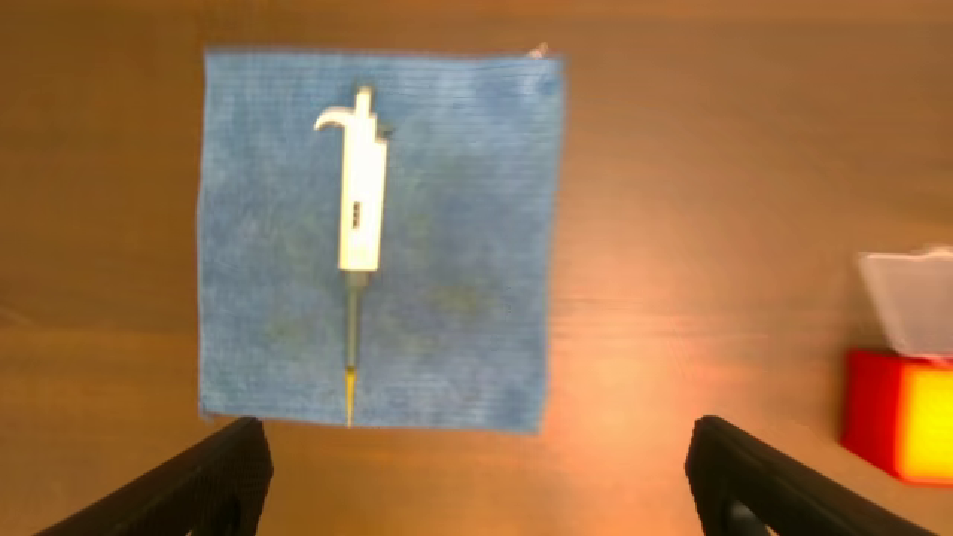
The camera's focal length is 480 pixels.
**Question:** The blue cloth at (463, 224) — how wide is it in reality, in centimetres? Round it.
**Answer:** 29

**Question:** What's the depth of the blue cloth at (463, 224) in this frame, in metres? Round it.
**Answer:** 0.40

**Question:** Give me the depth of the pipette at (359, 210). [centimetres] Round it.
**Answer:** 38

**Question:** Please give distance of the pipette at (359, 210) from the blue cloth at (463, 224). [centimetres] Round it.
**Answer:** 8

